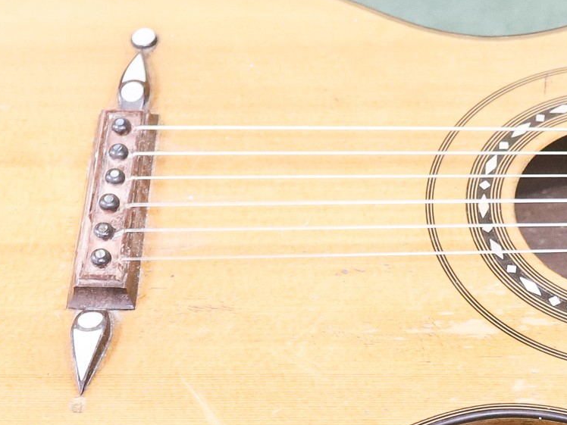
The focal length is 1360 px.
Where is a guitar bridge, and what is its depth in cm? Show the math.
Position in the image: (112, 214)
Edge pixels: (84, 391), (143, 28)
Size in pixels = sqrt((143 - 84)**2 + (391 - 28)**2) = 368 px
Physical size ~ 13.7 cm
Distance = focal length * physical size / size in pixels = 1360 * 13.7 / 368 = 50.6 cm
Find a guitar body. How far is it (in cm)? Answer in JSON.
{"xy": [336, 345], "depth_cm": 48.6}
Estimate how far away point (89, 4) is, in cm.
57.8
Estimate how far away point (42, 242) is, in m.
0.506
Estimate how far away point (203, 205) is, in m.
0.519
